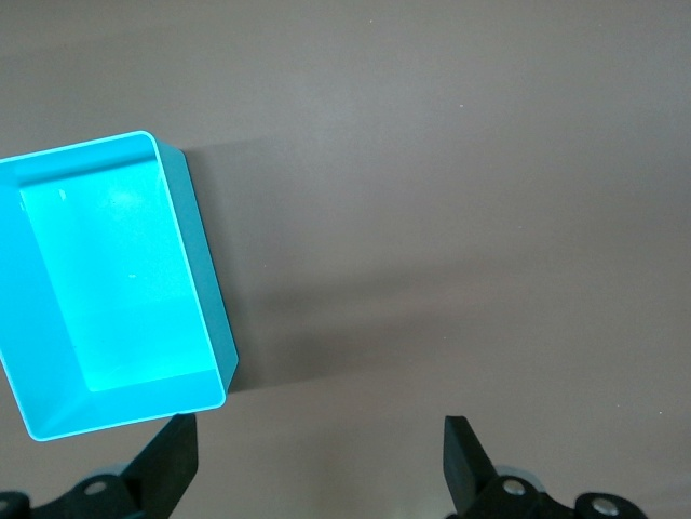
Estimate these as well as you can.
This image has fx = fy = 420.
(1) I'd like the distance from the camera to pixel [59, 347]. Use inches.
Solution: 21.8
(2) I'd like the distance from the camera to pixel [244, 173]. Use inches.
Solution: 20.9
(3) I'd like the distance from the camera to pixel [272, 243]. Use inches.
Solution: 21.7
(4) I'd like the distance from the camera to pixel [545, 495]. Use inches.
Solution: 4.1
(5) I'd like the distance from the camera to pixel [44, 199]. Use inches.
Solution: 21.0
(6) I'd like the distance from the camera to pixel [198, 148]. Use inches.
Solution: 20.7
